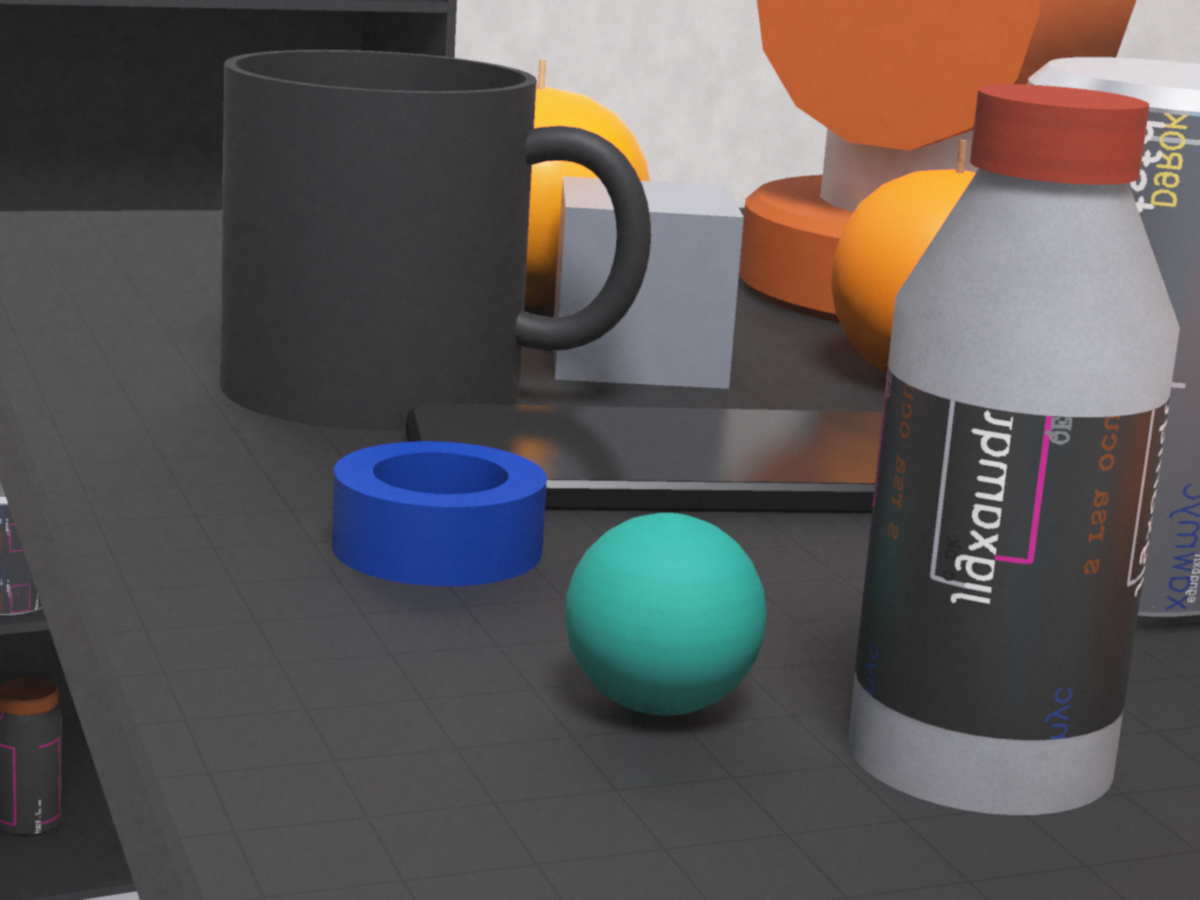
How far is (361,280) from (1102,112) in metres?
0.27

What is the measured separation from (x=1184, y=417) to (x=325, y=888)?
226mm

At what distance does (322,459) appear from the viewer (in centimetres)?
57.1

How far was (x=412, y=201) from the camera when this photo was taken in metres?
0.58

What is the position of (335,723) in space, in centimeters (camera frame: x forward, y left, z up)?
(41.1, 5.1, -5.3)

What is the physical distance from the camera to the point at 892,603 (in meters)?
0.39

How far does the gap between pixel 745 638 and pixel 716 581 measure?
1.3cm

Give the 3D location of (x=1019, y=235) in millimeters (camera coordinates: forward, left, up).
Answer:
(371, -73, 37)

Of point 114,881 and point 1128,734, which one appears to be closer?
point 1128,734

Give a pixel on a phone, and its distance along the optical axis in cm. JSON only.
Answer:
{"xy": [676, 455], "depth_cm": 56.7}

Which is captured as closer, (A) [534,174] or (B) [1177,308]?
(B) [1177,308]

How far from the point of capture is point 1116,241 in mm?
372

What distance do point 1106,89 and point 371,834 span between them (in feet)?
0.74

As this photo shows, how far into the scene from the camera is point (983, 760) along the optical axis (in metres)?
0.39

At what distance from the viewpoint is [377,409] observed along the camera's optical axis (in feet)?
1.96

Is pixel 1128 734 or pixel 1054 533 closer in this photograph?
pixel 1054 533

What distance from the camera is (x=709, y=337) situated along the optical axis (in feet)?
2.17

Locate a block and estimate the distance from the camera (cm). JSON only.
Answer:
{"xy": [672, 294], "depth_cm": 65.7}

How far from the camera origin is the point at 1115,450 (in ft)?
1.23
